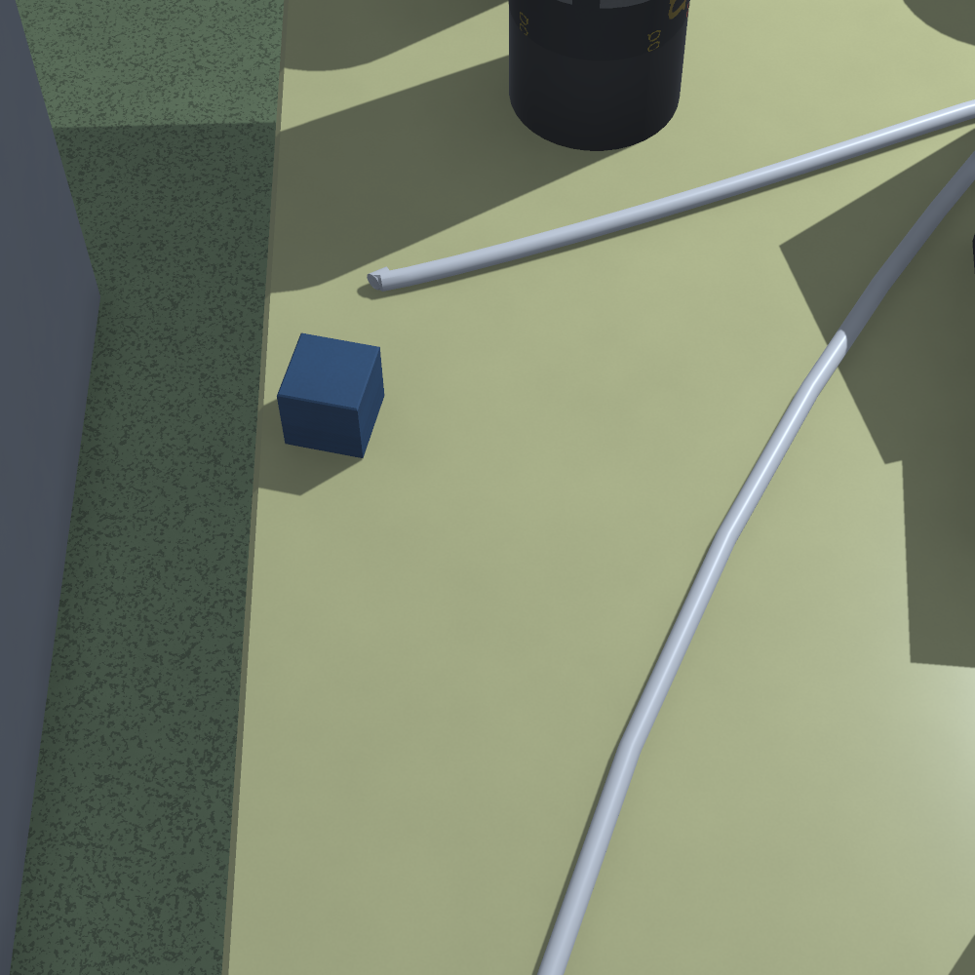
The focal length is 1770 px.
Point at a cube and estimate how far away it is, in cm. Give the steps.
Pixel: (331, 395)
Edge pixels: (320, 449), (340, 341)
Apparent span = √((340 - 320)² + (449 - 341)²) = 110 px
Actual span ≈ 3.3 cm
Distance from the camera = focal length · actual span / apparent span = 1770 · 3.3 / 110 = 53.1 cm
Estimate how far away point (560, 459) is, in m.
0.529
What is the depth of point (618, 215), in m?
0.577
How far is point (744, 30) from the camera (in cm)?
63.7
